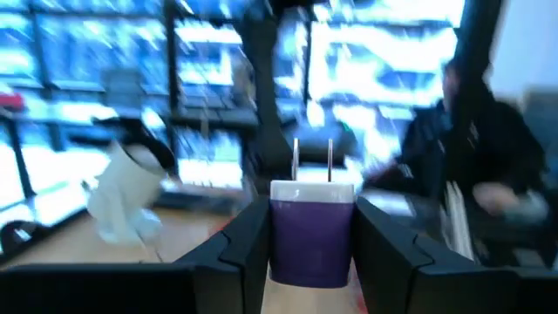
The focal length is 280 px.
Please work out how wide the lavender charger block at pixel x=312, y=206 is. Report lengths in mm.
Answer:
about 25 mm
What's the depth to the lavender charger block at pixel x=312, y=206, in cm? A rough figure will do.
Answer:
about 9 cm
